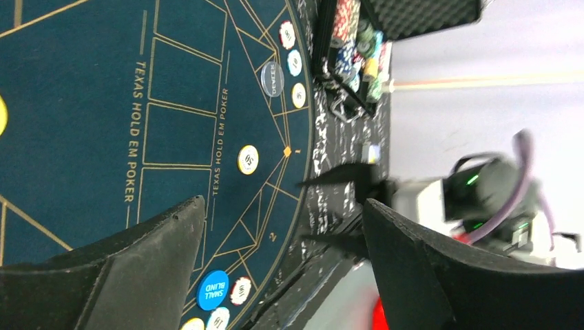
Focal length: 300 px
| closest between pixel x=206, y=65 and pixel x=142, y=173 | pixel x=142, y=173 |
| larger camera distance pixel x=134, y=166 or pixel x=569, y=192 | pixel x=569, y=192 |
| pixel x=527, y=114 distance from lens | 80.4cm |
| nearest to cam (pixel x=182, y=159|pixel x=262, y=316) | pixel x=182, y=159 |
